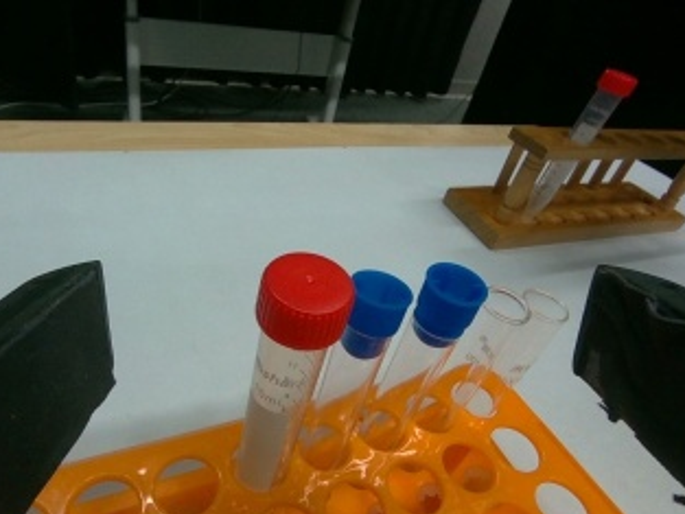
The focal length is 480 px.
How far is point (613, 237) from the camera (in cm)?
41.6
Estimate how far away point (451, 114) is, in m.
2.530
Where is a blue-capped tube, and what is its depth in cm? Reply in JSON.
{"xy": [384, 294], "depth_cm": 11.7}
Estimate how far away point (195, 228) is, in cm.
31.5
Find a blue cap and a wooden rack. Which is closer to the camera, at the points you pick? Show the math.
Blue cap: at (454, 291), depth ≈ 12.6 cm
Wooden rack: at (598, 208), depth ≈ 42.4 cm
Depths: 12.6 < 42.4
Closer: blue cap
